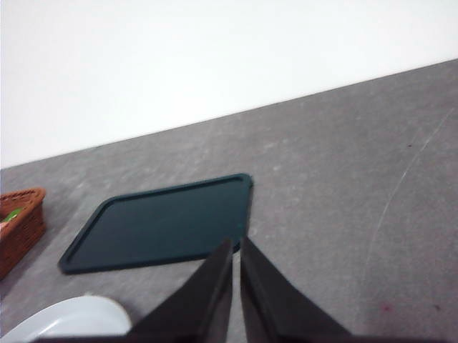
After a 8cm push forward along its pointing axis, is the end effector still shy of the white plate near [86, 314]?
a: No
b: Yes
b
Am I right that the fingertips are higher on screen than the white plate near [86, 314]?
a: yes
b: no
a
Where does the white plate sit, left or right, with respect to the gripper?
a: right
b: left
b
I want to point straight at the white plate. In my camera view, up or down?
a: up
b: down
b
